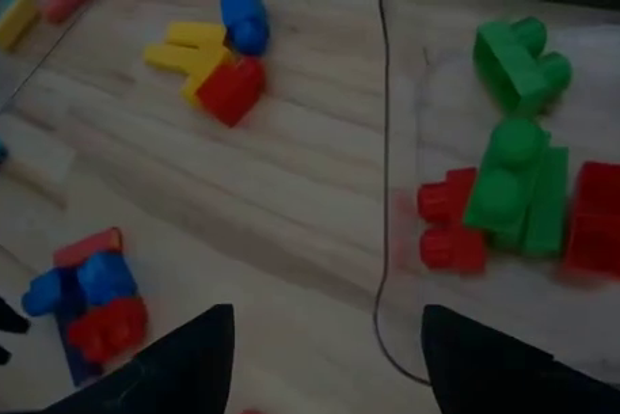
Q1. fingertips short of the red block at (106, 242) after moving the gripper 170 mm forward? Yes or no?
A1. yes

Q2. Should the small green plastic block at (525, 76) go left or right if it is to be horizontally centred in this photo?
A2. left

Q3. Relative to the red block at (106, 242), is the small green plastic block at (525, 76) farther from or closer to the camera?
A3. closer

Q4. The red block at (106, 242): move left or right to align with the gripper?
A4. right

